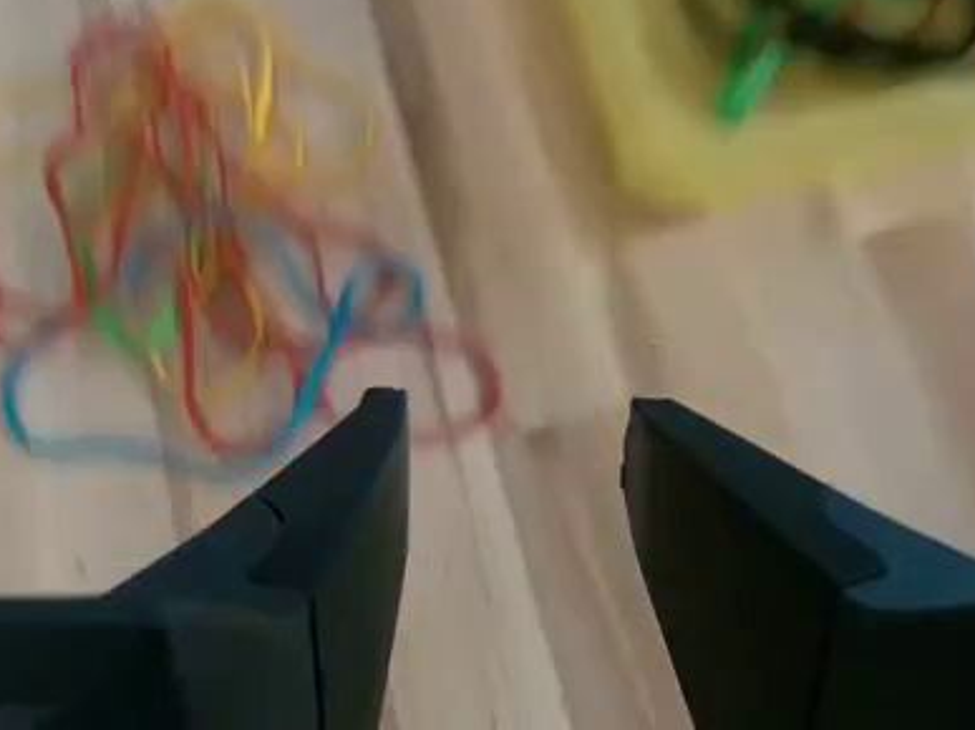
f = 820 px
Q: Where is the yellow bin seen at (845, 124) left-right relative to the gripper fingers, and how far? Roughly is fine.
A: The side-to-side move that centers the gripper on the yellow bin seen at (845, 124) is 10 centimetres to the right.
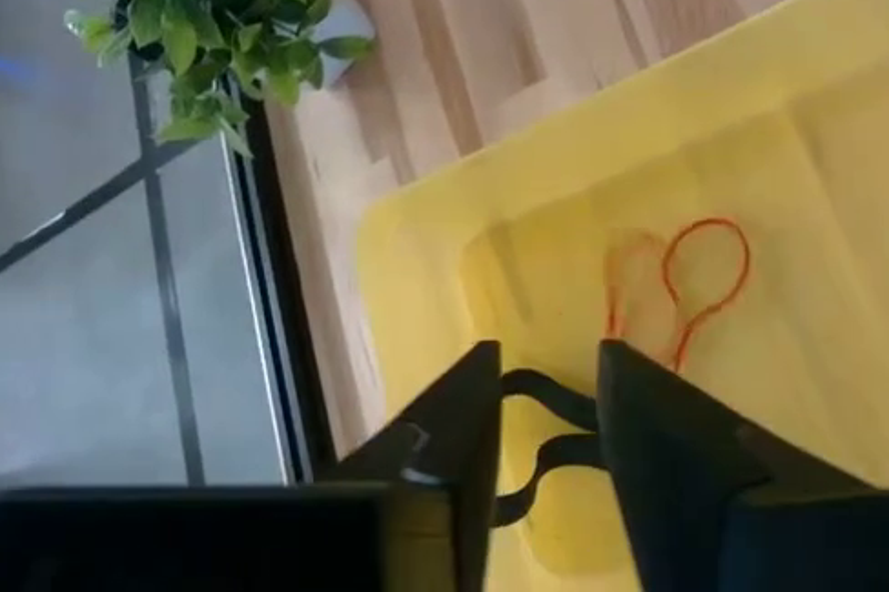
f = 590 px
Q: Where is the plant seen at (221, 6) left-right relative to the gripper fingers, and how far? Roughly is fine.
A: The side-to-side move that centers the gripper on the plant seen at (221, 6) is 13 centimetres to the left.
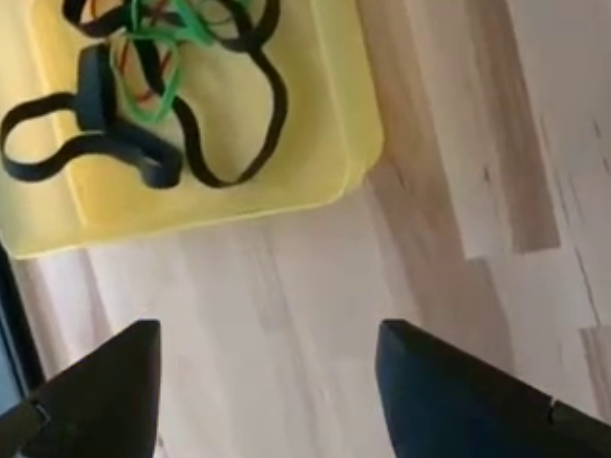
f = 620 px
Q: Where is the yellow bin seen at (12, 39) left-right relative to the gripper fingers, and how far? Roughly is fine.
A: The side-to-side move that centers the gripper on the yellow bin seen at (12, 39) is 16 centimetres to the left.
